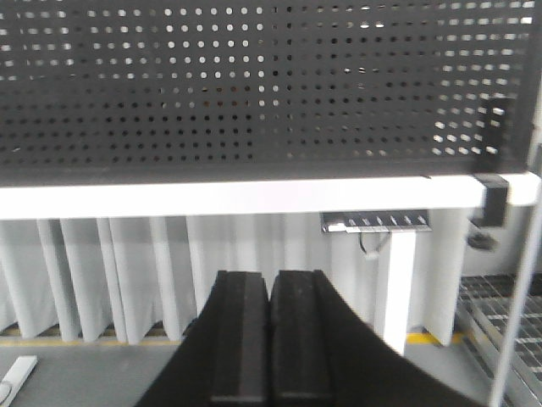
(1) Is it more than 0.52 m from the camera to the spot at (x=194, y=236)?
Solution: Yes.
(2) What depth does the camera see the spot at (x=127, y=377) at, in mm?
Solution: 1325 mm.
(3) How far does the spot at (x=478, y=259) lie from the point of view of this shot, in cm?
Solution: 154.4 cm.
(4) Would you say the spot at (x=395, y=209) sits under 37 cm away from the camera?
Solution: No.
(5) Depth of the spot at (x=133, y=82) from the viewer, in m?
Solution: 0.466 m.
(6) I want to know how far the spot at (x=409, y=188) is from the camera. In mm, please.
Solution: 499 mm.
